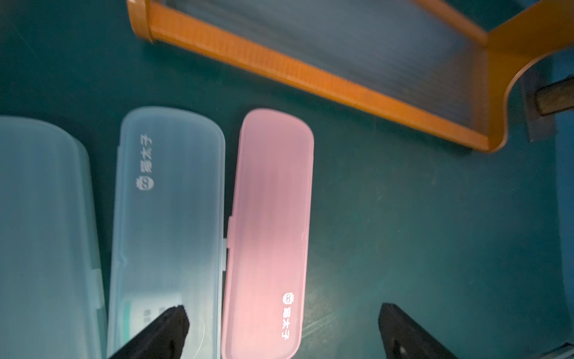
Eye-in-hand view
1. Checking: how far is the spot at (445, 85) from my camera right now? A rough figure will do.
Approx. 30 cm
